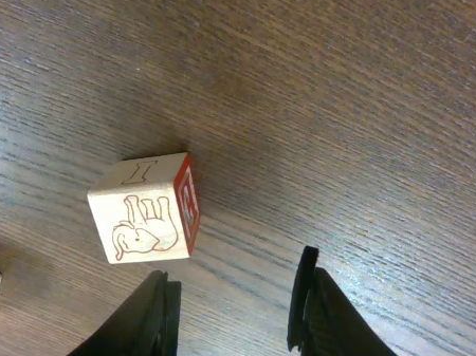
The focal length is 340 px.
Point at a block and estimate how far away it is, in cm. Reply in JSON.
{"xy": [144, 203], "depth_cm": 11.3}
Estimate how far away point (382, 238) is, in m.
0.14
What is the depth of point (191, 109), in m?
0.13
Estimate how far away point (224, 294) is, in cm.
16.3
